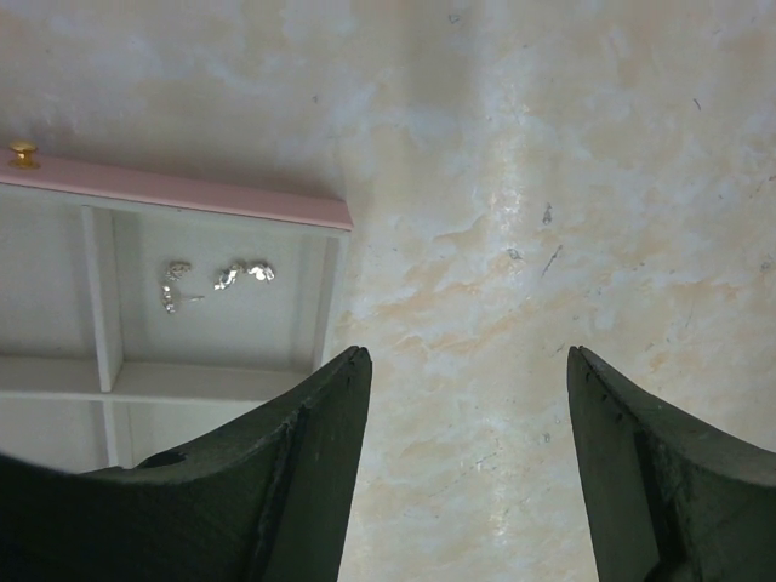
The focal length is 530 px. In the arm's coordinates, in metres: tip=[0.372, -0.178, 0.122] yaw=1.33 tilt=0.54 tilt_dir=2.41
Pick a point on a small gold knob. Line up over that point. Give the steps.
Small gold knob: pixel (24, 148)
Spot straight below the gripper: (404, 245)
Offset right in the picture: about -0.129 m
Offset up in the picture: about 0.052 m
Picture right, in the arm's axes = (cos(yaw), sin(yaw)) = (cos(1.33), sin(1.33)) = (0.238, 0.971)
Picture up, in the arm's axes = (-sin(yaw), cos(yaw)) = (-0.971, 0.238)
Move = offset right * picture right + offset up * picture up = -0.129 * (0.238, 0.971) + 0.052 * (-0.971, 0.238) = (-0.081, -0.113) m
Goal = tip + move = (0.372, -0.178) + (-0.081, -0.113) = (0.291, -0.291) m
Distance to move = sqrt((-0.081)^2 + (-0.113)^2) = 0.139 m
Lined up before the move (within 0.02 m)? 0.139 >= 0.02, so no
